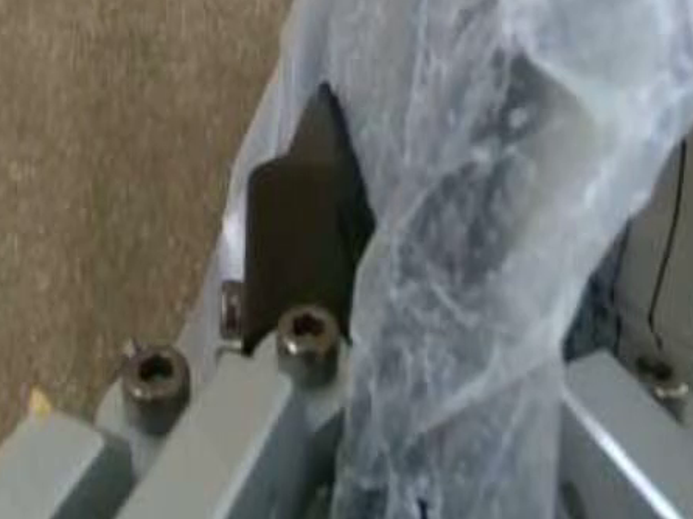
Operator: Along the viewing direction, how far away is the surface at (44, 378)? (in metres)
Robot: 0.344 metres
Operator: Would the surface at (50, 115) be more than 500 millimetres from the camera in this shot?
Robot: nope
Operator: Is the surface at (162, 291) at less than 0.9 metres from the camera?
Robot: yep
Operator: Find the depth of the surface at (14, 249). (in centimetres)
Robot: 34.9 centimetres
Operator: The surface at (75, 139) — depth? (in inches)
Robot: 14.5 inches
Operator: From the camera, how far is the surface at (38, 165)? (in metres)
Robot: 0.359 metres
